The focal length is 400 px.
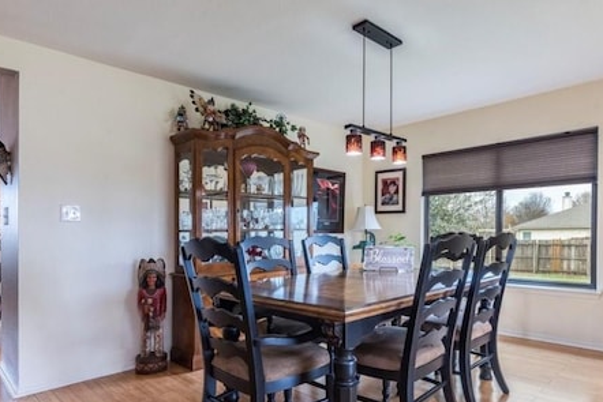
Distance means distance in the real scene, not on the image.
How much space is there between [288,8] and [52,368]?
9.32ft

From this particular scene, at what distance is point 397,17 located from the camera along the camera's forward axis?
8.05ft

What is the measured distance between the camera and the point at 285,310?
1744 millimetres

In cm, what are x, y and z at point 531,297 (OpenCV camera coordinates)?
(225, 95, 372)

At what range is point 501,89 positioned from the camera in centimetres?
364

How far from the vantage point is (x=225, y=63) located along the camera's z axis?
10.5ft

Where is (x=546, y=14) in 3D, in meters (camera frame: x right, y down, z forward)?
(1.44, -1.09, 2.38)

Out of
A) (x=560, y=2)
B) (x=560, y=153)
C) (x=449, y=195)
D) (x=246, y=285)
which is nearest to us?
(x=246, y=285)

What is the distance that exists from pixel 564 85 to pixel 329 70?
2.12m

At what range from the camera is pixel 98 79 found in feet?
10.5

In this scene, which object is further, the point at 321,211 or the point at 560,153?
the point at 321,211

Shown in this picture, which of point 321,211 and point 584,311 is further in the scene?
point 321,211

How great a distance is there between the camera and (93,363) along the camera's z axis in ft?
9.95

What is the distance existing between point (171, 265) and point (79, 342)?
853mm

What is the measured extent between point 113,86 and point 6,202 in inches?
48.0

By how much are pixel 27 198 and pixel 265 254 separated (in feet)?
6.00

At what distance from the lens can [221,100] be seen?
393 cm

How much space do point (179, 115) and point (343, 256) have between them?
5.84 ft

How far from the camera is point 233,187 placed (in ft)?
11.4

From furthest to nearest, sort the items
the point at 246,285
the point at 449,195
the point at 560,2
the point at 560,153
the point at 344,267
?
1. the point at 449,195
2. the point at 560,153
3. the point at 344,267
4. the point at 560,2
5. the point at 246,285

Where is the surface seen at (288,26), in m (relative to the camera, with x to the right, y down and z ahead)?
(-0.07, -1.07, 2.62)

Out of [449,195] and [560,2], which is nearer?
[560,2]

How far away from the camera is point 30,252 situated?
2844mm
